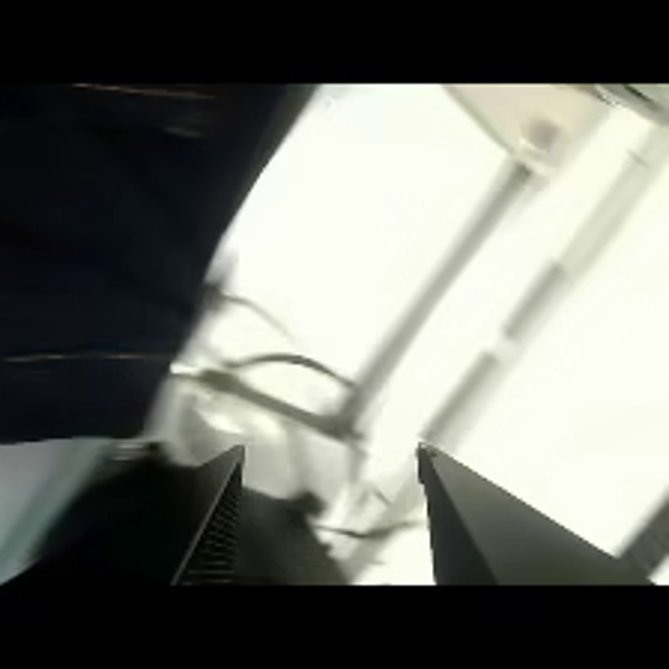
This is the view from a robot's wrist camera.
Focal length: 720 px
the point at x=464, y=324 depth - 430 mm.
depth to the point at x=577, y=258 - 440 mm.
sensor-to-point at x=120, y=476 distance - 363 mm.
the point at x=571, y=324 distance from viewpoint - 465 mm.
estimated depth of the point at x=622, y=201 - 432 mm.
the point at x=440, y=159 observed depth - 352 mm.
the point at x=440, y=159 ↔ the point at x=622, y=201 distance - 147 mm.
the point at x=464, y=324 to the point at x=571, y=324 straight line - 85 mm.
